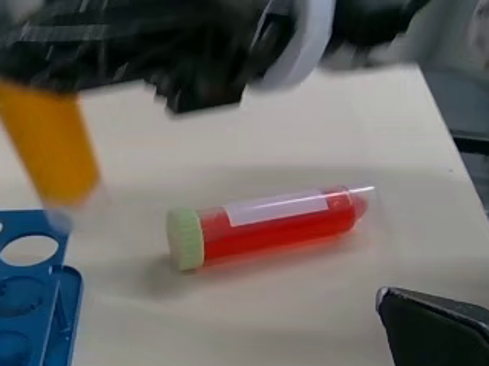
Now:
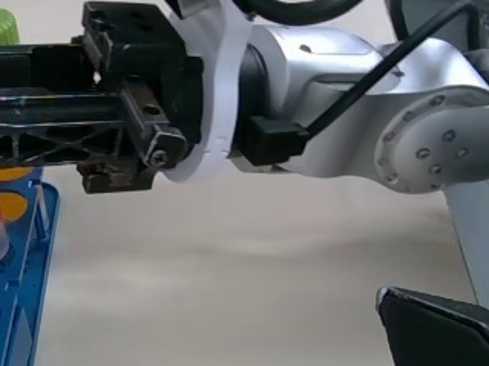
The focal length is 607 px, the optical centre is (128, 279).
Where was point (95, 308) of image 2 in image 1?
out of view
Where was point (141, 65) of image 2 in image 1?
moved
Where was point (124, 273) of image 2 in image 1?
out of view
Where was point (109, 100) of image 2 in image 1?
moved
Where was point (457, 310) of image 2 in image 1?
on the gripper
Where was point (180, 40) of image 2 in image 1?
moved
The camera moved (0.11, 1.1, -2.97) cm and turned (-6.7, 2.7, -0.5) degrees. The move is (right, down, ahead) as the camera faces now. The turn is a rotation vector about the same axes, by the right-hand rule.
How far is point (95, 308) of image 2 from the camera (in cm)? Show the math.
Same point in image 1: out of view, so can't triangulate
Depth ≈ 29.8 cm
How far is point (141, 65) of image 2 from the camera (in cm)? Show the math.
Same point in image 1: it moved, so can't triangulate
Depth ≈ 21.0 cm
